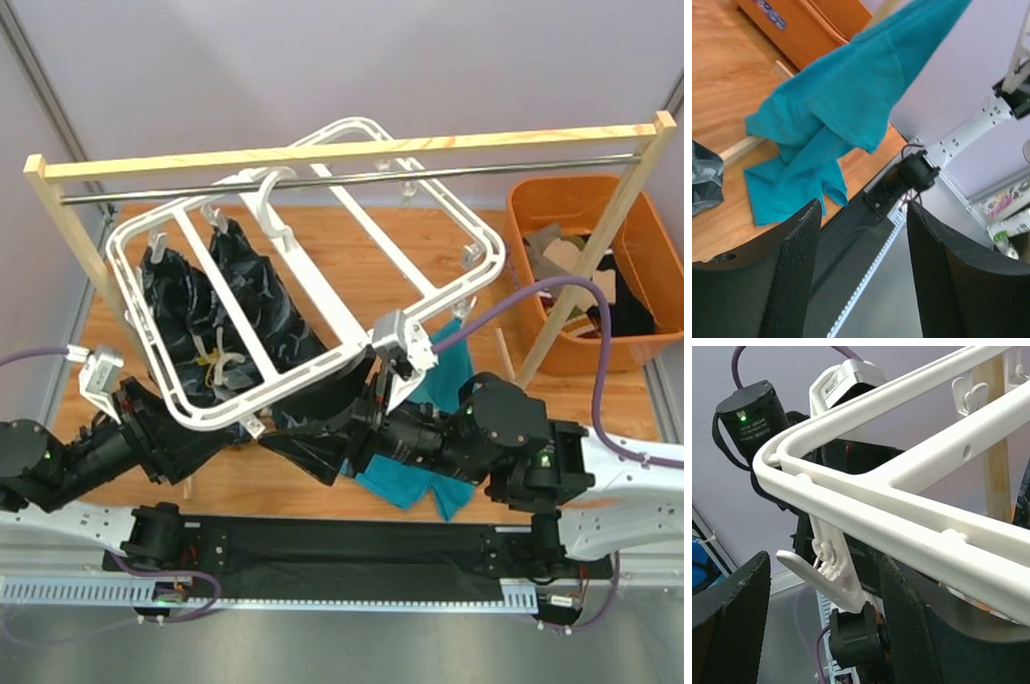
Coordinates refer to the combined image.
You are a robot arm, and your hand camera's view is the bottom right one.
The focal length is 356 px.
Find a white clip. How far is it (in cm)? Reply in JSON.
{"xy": [837, 559], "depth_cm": 26.4}
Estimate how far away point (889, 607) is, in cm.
12.1
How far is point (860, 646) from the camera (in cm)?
46.6
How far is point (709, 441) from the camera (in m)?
0.630
